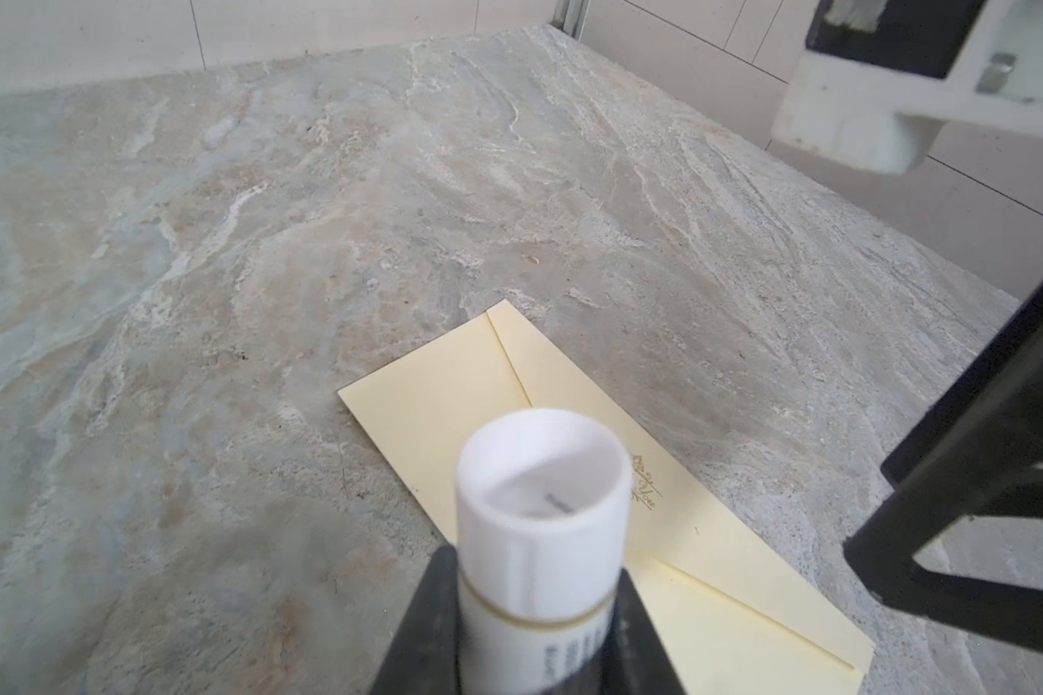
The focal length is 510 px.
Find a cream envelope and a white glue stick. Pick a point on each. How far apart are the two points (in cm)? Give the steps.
Cream envelope: pixel (761, 645), depth ≈ 20.0 cm
White glue stick: pixel (558, 525), depth ≈ 6.4 cm
Offset in the image plane ≈ 13.9 cm
Depth offset = 20.0 − 6.4 = 13.6 cm
Distance = √(offset in the image plane² + depth offset²) = √(13.9² + 13.6²) = 19.4 cm
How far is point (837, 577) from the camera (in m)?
0.23
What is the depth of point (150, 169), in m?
0.32
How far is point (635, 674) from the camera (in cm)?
6.5
